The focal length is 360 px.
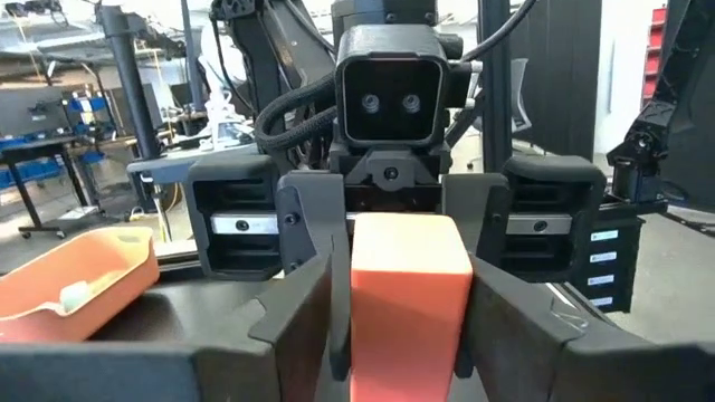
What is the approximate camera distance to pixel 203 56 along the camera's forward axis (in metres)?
0.912

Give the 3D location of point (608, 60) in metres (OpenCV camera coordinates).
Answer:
(2.061, -1.198, 2.978)

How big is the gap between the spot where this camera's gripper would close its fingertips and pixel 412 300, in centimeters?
2.4

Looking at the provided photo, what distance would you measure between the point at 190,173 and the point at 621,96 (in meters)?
3.824

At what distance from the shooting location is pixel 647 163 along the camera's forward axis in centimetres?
59.2

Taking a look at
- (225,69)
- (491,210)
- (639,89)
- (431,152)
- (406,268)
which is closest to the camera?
(406,268)

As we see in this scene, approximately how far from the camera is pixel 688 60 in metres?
0.549

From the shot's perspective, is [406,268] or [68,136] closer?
[406,268]

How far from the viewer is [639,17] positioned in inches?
113.31

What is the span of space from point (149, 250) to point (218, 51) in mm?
534

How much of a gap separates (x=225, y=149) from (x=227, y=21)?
591mm

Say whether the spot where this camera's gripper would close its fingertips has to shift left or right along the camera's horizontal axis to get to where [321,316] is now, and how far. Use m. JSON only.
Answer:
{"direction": "left", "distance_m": 0.020}

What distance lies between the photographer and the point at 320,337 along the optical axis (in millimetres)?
87

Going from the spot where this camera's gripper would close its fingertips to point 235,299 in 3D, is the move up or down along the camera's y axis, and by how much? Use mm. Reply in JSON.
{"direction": "down", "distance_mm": 115}

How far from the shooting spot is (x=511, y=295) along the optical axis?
0.249 ft

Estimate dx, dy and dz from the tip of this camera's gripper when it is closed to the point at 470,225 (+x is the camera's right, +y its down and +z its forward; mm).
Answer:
(33, -11, 34)

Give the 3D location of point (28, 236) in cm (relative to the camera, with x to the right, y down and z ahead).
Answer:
(-335.9, 31.8, 362.0)

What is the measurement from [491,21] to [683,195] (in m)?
0.460

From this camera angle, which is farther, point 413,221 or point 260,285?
point 260,285

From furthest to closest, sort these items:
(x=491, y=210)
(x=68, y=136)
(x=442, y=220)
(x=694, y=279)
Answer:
1. (x=68, y=136)
2. (x=694, y=279)
3. (x=491, y=210)
4. (x=442, y=220)

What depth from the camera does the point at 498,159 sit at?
0.555 metres

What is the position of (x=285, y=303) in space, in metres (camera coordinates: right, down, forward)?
(-0.015, 0.020, 0.072)

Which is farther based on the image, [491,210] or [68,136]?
[68,136]

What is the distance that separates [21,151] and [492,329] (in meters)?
4.690

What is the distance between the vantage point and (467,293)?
9.0cm

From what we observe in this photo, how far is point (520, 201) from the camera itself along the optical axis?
172mm
